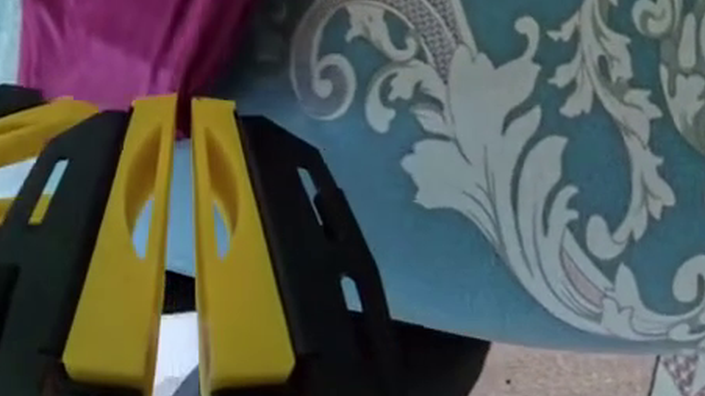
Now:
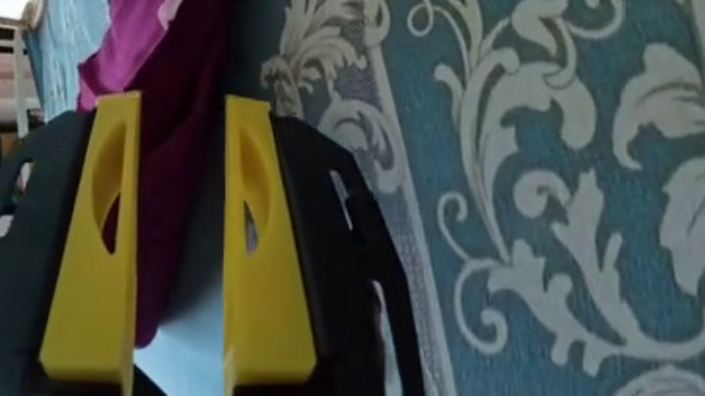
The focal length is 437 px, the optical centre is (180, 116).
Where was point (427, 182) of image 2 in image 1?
out of view
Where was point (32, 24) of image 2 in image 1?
out of view
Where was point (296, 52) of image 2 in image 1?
out of view
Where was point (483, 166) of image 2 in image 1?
out of view
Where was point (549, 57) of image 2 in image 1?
out of view
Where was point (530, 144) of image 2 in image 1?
out of view
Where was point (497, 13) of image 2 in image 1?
out of view
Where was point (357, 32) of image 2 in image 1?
out of view
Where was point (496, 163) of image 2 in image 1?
out of view
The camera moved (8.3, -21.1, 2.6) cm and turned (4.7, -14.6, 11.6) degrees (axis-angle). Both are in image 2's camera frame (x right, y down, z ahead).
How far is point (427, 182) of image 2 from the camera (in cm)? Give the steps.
In image 1: out of view, so can't triangulate
Depth ≈ 19.1 cm
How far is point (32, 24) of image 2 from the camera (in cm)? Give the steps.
In image 1: out of view, so can't triangulate
Depth ≈ 211.5 cm
